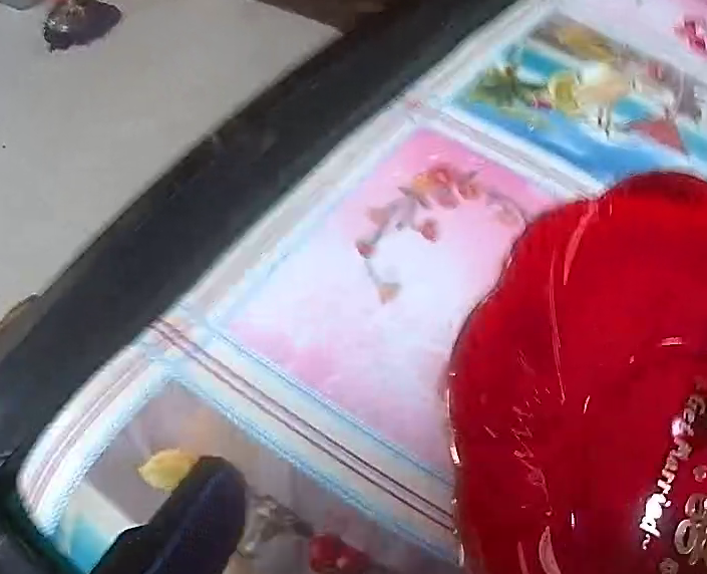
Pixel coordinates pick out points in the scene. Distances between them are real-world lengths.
1. What's the distance between the spot at pixel (659, 347) and the spot at pixel (581, 568)?
8.4 cm
2. How far from the camera would you say the spot at pixel (581, 568) is?
14.5 cm
3. What's the distance to the spot at pixel (659, 347) from the camera position?
19.0 cm
4. please estimate depth for the spot at pixel (394, 484)
17.0 cm
